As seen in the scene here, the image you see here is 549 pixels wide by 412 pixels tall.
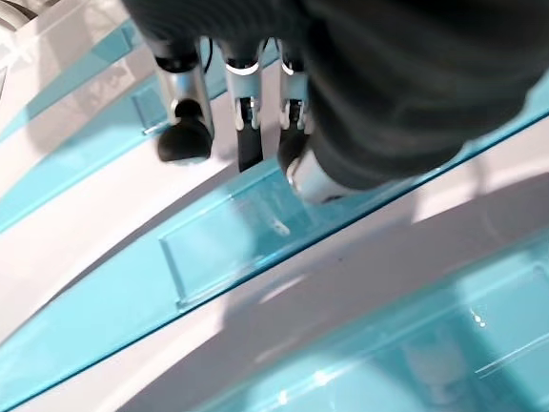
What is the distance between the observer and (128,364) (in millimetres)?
152

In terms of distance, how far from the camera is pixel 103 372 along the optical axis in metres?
0.15

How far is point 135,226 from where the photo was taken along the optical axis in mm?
211

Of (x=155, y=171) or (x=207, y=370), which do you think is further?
(x=155, y=171)

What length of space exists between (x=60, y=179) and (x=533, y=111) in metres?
0.33

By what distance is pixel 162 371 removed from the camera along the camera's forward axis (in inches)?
5.72

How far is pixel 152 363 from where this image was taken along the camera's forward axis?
5.85 inches

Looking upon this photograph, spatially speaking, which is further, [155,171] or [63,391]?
[155,171]

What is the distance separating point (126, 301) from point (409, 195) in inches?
6.41

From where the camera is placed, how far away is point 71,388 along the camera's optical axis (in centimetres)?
15.2

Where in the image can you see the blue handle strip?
[227, 251]

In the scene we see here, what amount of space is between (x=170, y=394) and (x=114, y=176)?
17.3 cm

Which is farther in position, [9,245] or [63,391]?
[9,245]

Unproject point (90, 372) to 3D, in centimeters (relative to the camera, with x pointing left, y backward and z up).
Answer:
(10.3, -15.5, -9.3)

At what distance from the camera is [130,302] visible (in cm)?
16.4

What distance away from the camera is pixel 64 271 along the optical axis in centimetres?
21.8

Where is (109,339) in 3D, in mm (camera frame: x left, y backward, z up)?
(94, -160, -76)

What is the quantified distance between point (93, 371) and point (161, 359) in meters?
0.04
